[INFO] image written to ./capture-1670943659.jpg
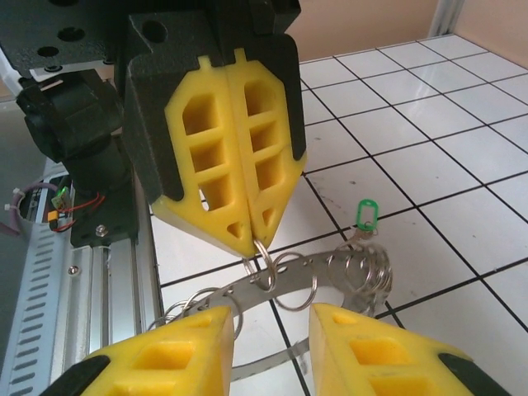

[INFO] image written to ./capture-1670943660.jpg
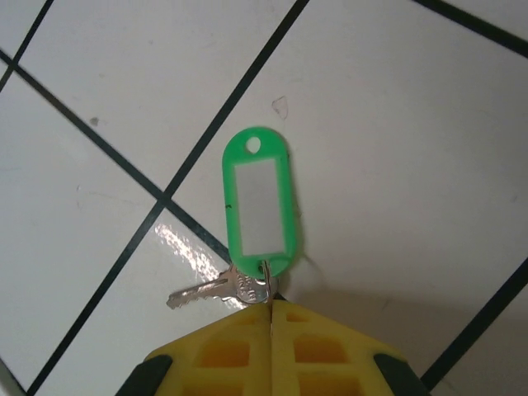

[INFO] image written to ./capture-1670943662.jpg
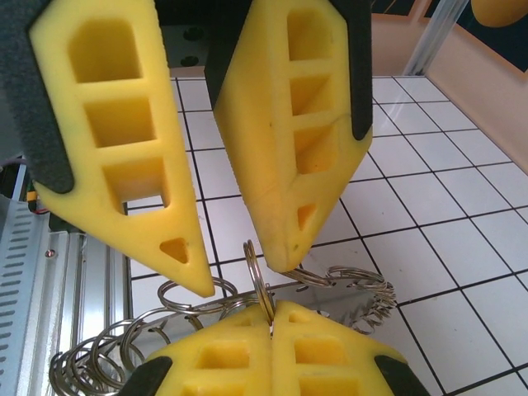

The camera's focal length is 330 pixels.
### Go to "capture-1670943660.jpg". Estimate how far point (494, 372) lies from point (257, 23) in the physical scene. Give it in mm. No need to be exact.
I get 127 mm.

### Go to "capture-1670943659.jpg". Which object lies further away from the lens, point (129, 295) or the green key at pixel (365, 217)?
The green key at pixel (365, 217) is further.

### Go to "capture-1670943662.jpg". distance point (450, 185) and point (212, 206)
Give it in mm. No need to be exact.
404 mm or so.

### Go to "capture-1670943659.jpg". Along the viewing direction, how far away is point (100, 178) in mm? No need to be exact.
I'd say 378 mm.

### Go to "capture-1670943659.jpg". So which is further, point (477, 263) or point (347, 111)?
The more distant is point (347, 111).

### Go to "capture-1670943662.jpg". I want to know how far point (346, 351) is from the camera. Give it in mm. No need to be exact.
66 mm.

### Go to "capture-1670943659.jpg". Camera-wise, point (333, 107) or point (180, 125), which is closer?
Point (180, 125), by the look of it.

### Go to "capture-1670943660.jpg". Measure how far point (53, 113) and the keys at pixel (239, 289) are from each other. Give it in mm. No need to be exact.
Roughly 107 mm in a straight line.

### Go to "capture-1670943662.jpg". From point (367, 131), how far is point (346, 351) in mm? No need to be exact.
Straight line: 50 mm.

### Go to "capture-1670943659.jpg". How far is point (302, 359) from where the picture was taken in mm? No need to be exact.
About 271 mm.

